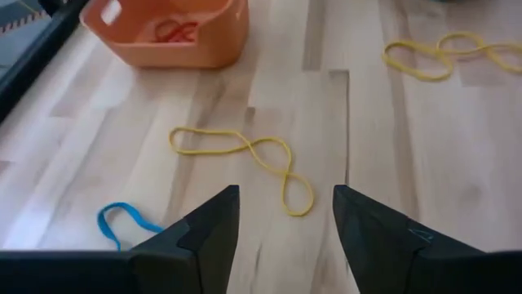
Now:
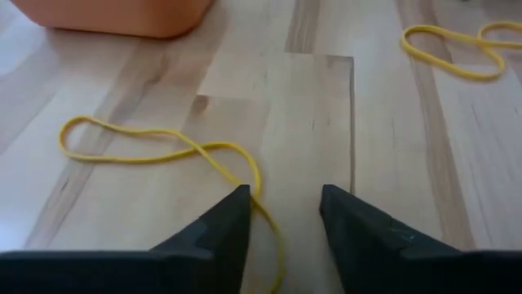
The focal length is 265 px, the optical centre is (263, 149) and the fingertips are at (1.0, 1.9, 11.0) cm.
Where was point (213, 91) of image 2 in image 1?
[257, 103]
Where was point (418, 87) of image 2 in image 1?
[391, 89]
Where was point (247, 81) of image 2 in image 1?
[279, 94]
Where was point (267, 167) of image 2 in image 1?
[295, 152]
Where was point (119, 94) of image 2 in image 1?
[197, 110]
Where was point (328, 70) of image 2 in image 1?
[331, 83]
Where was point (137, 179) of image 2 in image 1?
[221, 162]
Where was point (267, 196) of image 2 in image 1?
[295, 171]
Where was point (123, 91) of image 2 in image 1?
[199, 108]
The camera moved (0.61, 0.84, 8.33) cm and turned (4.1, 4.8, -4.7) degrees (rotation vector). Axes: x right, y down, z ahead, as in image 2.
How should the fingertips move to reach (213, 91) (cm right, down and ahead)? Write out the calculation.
Match in image 1: (257, 103)
Lens distortion: small
Corrected for the turn = (257, 103) rotated by (-4.1, -4.8, 4.7) degrees = (238, 121)
Parallax in y = 121 - 91 = 30 px
Pixels from centre = 121 - 149 = -28 px
Depth = (focal length * move down - pixels from centre * move ahead) / parallax = (265 * 0.84 - (-28) * 8.33) / 30 = (222.6 - (-233.24)) / 30 = 455.84 / 30 = 15.2 cm
Right of the camera = (x - centre x) * depth / focal length = (213 - 263) * 15.2 / 265 = -2.9 cm
Down from the camera = (y - centre y) * depth / focal length = (91 - 149) * 15.2 / 265 = -3.3 cm
From the fingertips = (right, down, depth) - fingertips = (-2.9, -3.3, 15.2) - (1.0, 1.9, 11.0) = (-3.9, -5.2, 4.2) cm
Between the fingers? no
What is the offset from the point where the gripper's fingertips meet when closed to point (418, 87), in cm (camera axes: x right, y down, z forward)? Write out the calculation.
Match in image 1: (391, 89)
Lens distortion: small
Corrected for the turn = (391, 89) rotated by (-4.1, -4.8, 4.7) degrees = (367, 120)
Parallax in x = 367 - 418 = -51 px
Pixels from centre = 367 - 263 = 104 px
Depth = (focal length * move right - pixels from centre * move ahead) / parallax = (265 * 0.61 - 104 * 8.33) / (-51) = (161.65 - 866.32) / (-51) = -704.67 / (-51) = 13.8 cm
Right of the camera = (x - centre x) * depth / focal length = (418 - 263) * 13.8 / 265 = 8.1 cm
Down from the camera = (y - centre y) * depth / focal length = (87 - 149) * 13.8 / 265 = -3.2 cm
From the fingertips = (right, down, depth) - fingertips = (8.1, -3.2, 13.8) - (1.0, 1.9, 11.0) = (7.1, -5.1, 2.8) cm
Between the fingers? no
